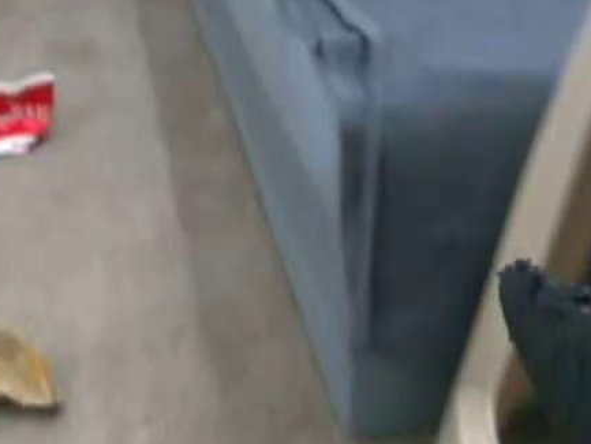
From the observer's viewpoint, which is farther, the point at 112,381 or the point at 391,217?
the point at 112,381

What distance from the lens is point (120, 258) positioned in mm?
879

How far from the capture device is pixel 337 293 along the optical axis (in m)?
0.605

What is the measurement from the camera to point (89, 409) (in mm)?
691

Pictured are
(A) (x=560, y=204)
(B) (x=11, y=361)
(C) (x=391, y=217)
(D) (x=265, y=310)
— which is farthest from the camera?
(D) (x=265, y=310)

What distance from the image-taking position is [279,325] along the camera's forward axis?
0.807 metres

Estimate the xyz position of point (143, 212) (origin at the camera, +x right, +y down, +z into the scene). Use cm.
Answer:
(-22.2, -1.0, 95.5)

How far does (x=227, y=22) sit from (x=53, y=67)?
48.7 centimetres

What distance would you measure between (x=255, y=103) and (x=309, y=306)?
0.755 feet

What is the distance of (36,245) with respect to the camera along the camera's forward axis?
0.886m

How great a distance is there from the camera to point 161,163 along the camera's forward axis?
3.459ft

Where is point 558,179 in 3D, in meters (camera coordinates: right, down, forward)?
(0.152, -0.017, 0.425)

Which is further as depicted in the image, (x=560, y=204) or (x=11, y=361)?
(x=11, y=361)

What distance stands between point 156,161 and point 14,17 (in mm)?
662

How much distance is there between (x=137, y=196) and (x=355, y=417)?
469mm

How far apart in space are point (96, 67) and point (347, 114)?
911 millimetres

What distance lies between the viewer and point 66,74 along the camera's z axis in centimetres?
126.7

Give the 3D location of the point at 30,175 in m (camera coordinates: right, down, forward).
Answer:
(-0.419, -0.057, 1.010)

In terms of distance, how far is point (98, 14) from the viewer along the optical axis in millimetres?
1500

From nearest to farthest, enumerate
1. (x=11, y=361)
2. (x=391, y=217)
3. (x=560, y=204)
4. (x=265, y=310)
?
(x=560, y=204) < (x=391, y=217) < (x=11, y=361) < (x=265, y=310)

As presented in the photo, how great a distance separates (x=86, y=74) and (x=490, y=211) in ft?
3.074

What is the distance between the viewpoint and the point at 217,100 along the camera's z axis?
121.4 cm

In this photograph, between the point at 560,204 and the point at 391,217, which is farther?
the point at 391,217
